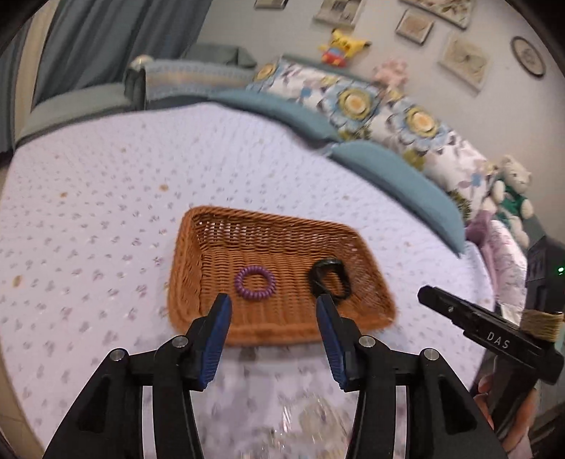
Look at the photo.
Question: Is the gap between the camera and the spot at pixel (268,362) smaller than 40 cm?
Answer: Yes.

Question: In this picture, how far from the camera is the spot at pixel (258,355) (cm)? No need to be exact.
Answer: 23 cm.

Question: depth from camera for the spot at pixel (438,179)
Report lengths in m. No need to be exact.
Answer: 0.75 m.

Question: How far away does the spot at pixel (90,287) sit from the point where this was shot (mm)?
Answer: 194 mm.

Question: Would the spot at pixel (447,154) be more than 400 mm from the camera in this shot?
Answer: Yes.

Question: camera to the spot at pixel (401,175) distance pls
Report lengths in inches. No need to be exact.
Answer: 28 in.

